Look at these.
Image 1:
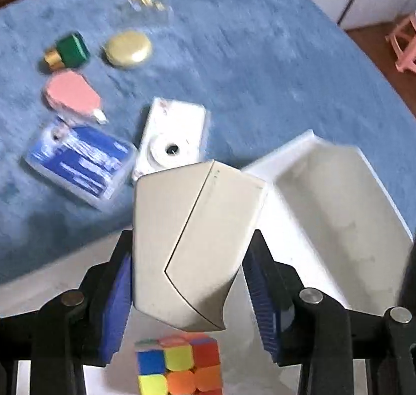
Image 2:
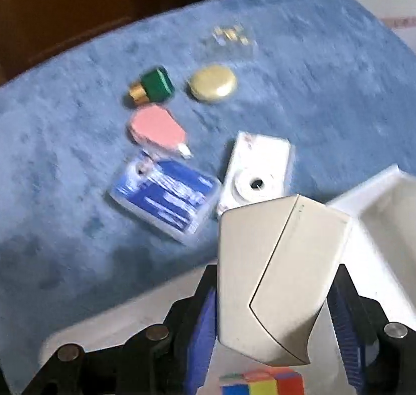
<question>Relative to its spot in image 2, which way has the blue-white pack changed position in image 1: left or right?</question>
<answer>Left.</answer>
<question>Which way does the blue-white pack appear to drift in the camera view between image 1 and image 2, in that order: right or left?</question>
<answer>Right.</answer>
